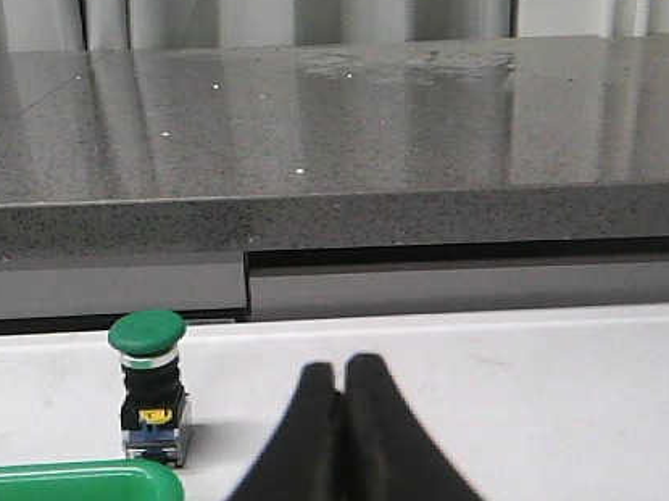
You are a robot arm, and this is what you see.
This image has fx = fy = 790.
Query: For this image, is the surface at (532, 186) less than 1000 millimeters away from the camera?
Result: yep
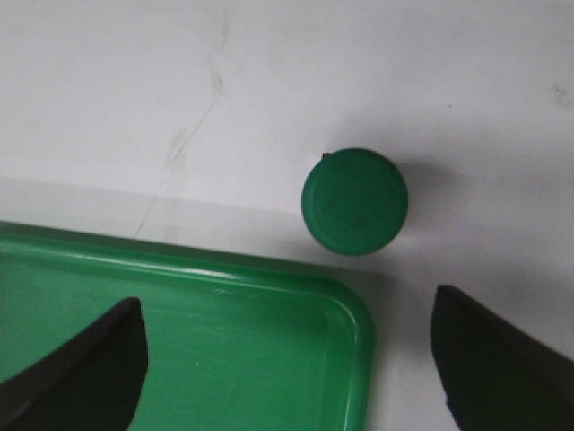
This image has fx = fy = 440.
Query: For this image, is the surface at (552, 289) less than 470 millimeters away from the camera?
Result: yep
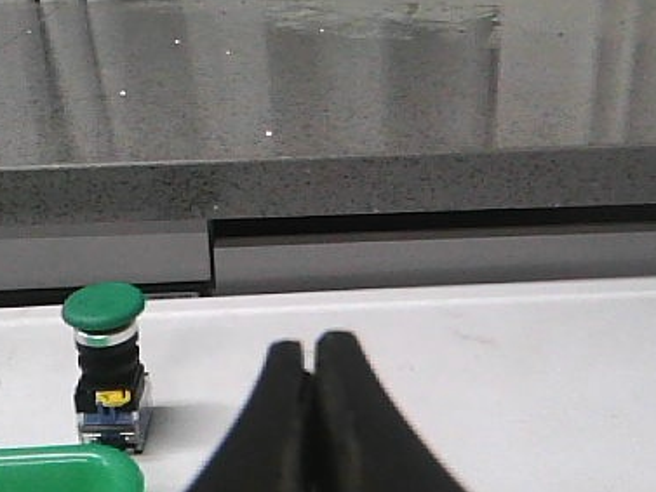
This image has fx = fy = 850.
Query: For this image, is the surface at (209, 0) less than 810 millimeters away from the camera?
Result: nope
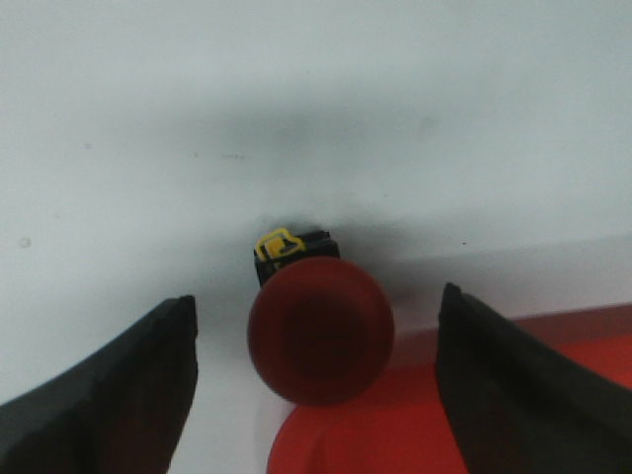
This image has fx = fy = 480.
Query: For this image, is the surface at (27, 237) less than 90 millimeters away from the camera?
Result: nope
